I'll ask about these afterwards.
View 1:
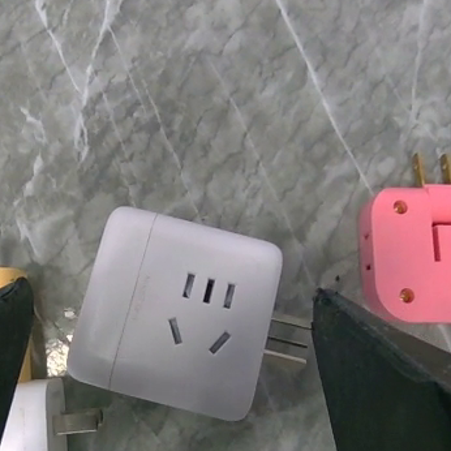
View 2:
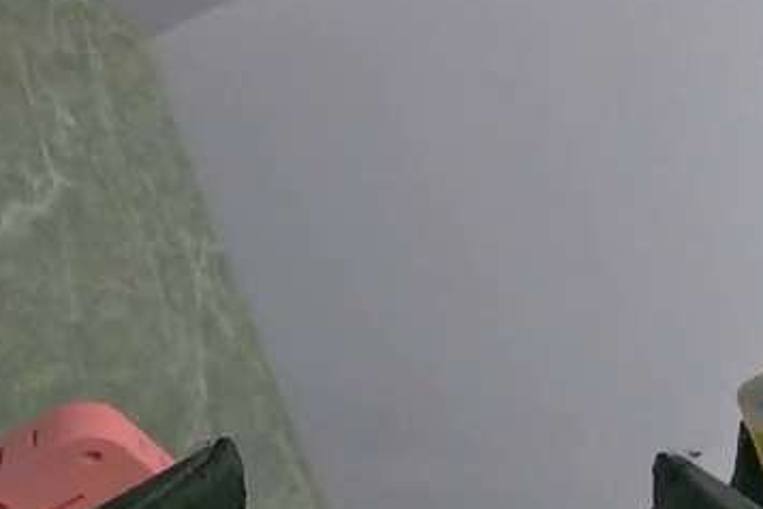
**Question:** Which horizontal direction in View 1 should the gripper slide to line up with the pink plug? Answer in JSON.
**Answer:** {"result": "right"}

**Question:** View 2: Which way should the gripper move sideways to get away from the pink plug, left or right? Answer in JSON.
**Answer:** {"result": "right"}

